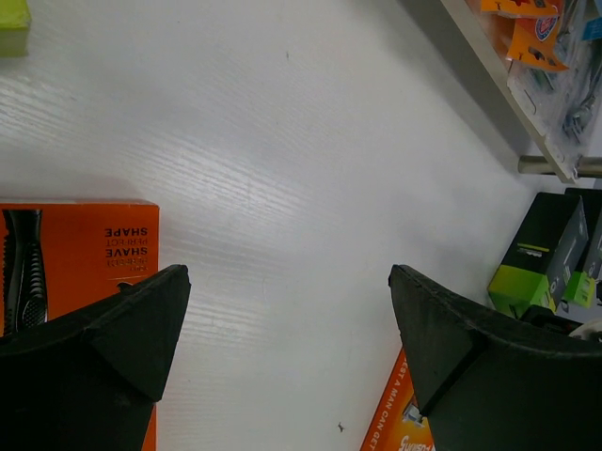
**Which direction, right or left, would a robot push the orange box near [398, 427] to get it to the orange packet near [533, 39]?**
right

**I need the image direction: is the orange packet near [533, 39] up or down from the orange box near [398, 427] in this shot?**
up

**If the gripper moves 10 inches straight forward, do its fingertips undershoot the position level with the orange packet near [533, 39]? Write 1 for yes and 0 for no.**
0

